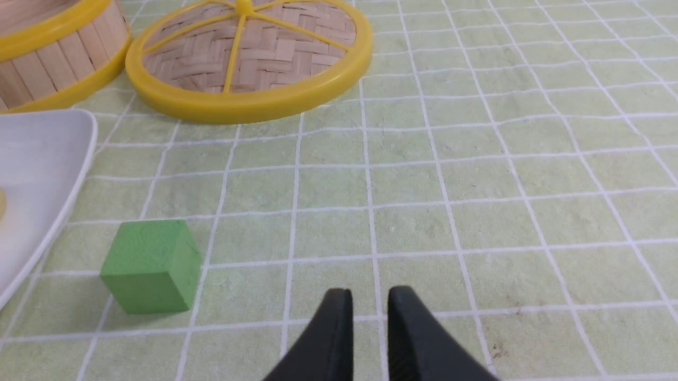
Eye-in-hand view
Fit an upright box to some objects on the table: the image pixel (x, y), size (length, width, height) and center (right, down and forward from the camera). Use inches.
green block: [152, 266], [1.4, 1.3, 1.4], [-3.8, 1.7, 10.1] in

